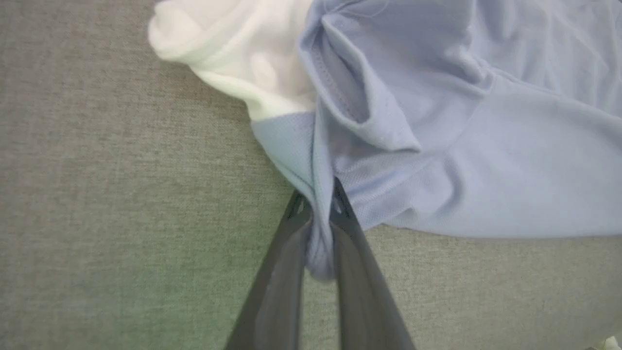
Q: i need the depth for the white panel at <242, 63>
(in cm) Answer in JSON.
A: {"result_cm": 10.2}
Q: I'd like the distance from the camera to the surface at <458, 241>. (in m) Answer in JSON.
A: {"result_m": 0.133}
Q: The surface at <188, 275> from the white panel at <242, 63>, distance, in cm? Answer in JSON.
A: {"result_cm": 9.4}
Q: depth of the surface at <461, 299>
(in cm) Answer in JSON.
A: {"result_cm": 12.9}
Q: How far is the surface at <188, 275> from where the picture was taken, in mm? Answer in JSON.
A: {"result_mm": 98}
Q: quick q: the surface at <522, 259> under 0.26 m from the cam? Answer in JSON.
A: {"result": true}
